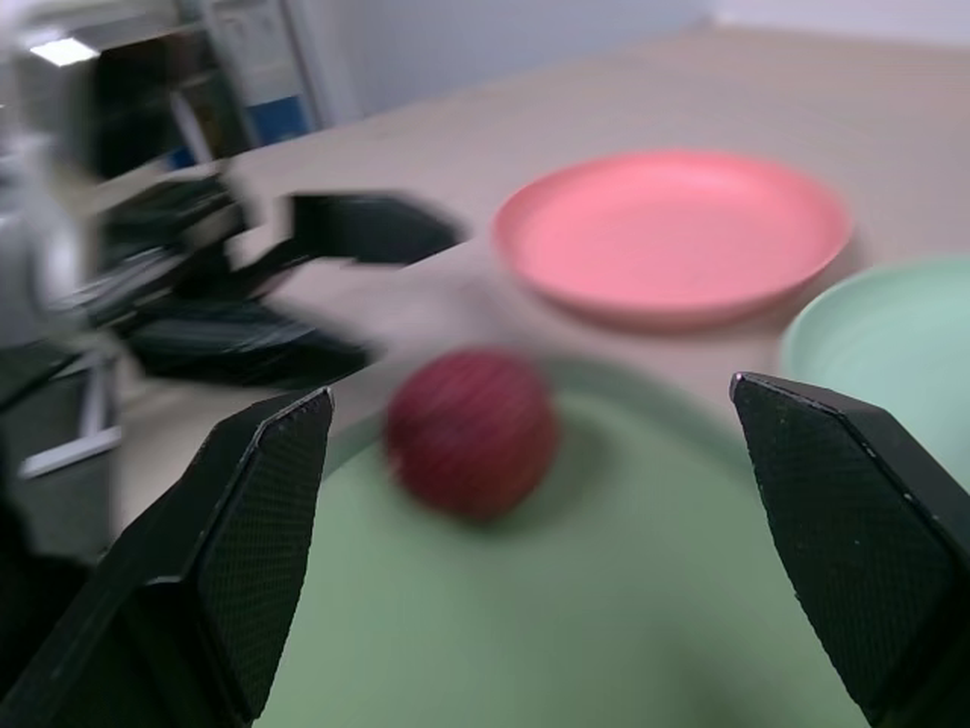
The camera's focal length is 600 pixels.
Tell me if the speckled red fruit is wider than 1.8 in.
yes
